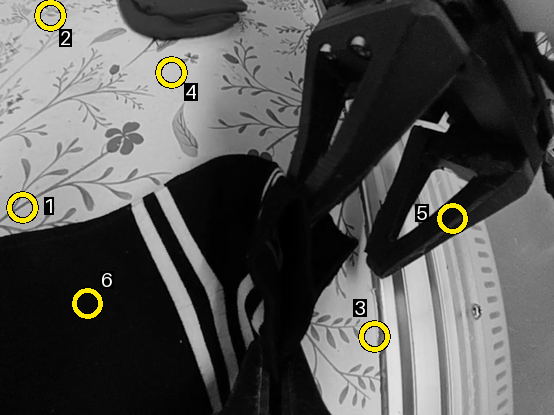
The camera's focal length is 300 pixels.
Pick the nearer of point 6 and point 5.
Point 6 is closest.
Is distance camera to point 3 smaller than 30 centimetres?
Yes.
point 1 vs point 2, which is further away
Point 2 is further.
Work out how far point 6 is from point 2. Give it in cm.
Best guess: 19.0 centimetres.
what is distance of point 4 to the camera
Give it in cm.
14.3 centimetres.
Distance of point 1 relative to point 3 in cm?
About 15.8 centimetres.
